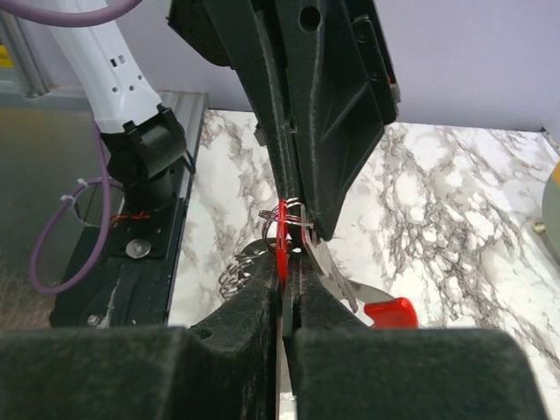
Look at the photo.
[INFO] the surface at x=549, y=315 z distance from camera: 18.8 in
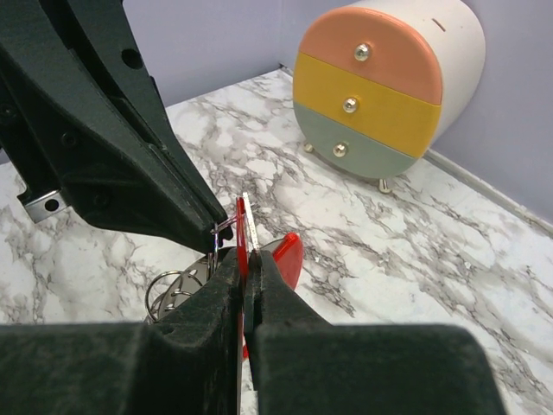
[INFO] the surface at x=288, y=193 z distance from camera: 23.3 in
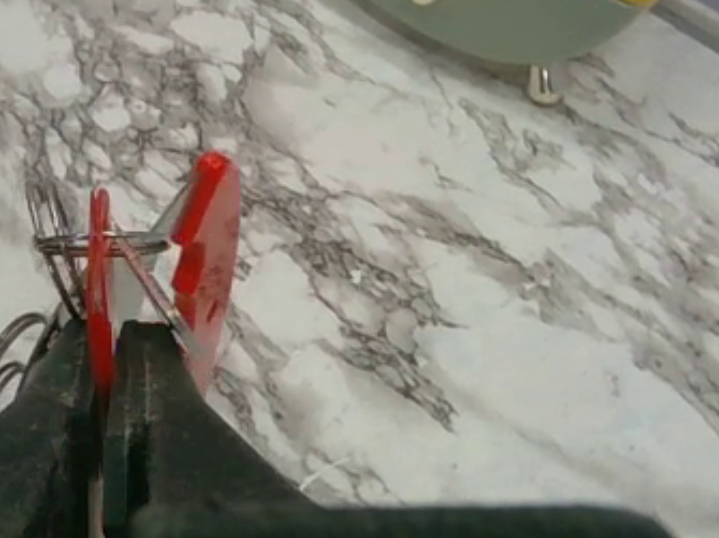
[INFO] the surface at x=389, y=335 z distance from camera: 18.3 in
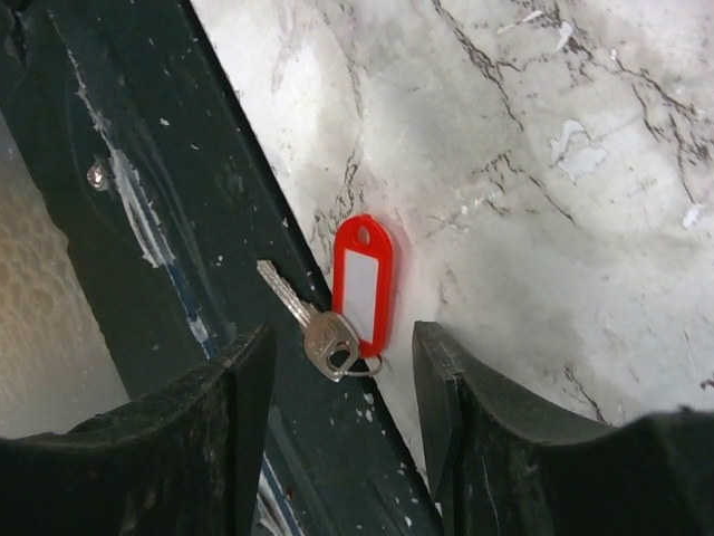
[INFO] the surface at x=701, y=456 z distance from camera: 1.2 in
